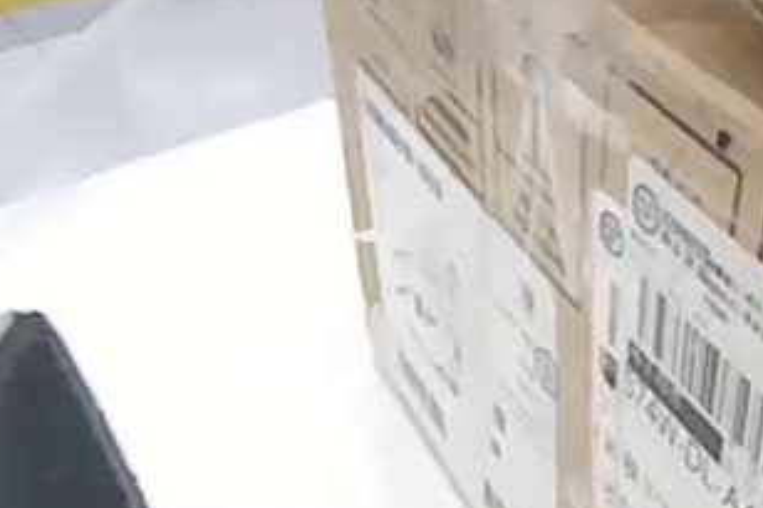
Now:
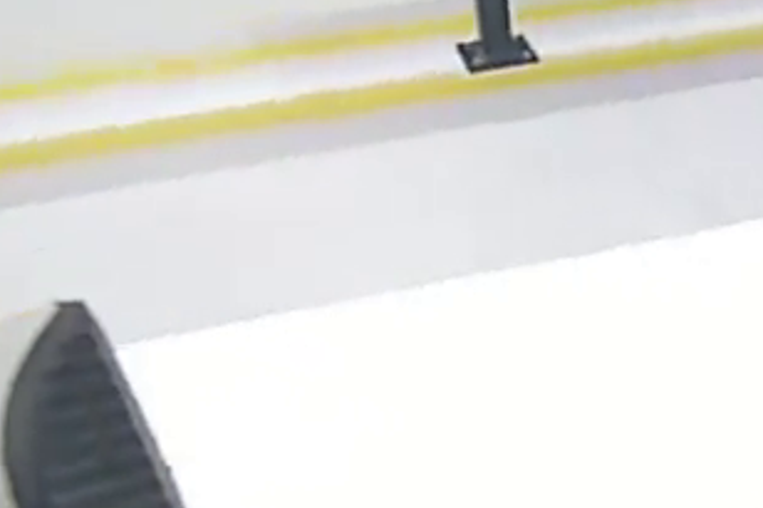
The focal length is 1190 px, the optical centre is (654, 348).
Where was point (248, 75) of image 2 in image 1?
out of view
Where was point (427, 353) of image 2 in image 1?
out of view
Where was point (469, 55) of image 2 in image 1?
out of view
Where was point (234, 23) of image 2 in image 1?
out of view
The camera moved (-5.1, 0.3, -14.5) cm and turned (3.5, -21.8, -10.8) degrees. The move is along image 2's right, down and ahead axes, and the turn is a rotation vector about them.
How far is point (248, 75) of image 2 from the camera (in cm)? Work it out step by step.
In image 1: out of view, so can't triangulate
Estimated depth ~ 220.4 cm
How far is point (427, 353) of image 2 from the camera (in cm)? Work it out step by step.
In image 1: out of view, so can't triangulate
Estimated depth ~ 52.7 cm
